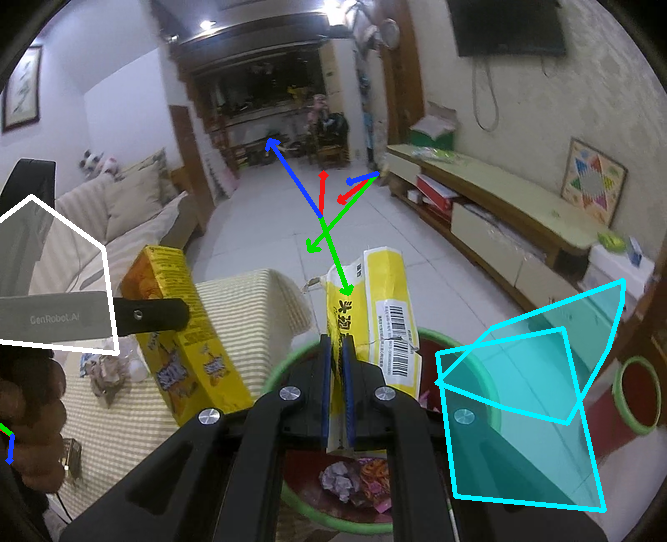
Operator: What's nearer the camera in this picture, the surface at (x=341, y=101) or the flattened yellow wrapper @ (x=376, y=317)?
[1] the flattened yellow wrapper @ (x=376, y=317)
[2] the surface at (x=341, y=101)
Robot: [1]
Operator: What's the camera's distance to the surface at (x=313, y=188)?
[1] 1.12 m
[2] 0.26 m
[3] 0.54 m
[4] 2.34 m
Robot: [4]
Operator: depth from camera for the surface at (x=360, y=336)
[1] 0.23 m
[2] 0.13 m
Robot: [2]
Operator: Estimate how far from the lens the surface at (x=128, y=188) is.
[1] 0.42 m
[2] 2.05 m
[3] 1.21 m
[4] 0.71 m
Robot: [3]
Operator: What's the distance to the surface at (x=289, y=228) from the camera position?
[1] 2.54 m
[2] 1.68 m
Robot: [2]
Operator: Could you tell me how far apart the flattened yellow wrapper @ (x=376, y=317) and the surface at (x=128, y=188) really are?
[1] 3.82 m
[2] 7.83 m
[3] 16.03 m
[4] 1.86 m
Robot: [4]
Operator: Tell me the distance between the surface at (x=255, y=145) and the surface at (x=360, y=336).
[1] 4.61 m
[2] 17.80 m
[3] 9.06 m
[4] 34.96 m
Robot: [1]
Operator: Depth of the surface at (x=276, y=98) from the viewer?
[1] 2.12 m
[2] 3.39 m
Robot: [2]
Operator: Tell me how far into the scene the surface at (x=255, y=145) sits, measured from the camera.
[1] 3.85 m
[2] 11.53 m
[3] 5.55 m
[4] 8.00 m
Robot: [1]
